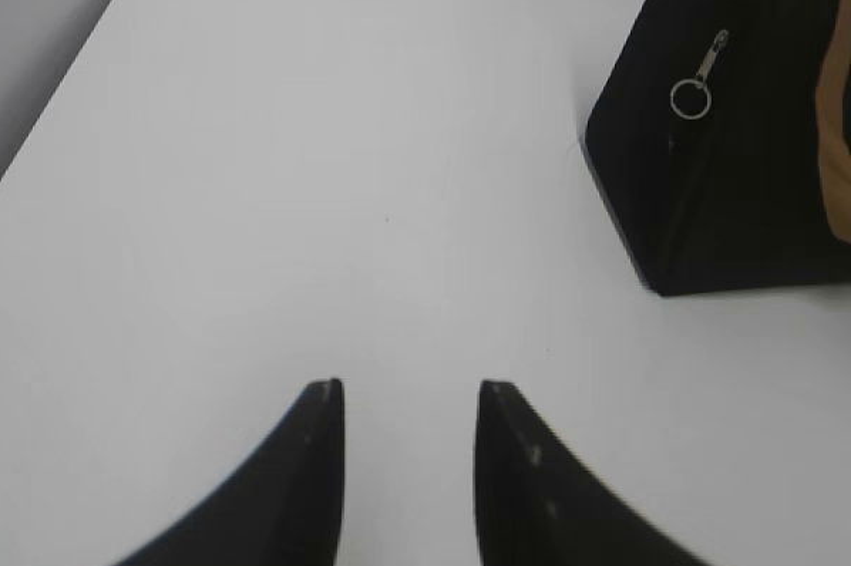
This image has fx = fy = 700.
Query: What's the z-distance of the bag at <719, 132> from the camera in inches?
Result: 14.2 in
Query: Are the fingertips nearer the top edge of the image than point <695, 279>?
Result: no
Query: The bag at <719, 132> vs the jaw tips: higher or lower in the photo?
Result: higher
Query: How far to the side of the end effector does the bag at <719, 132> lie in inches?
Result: right 6.3 in
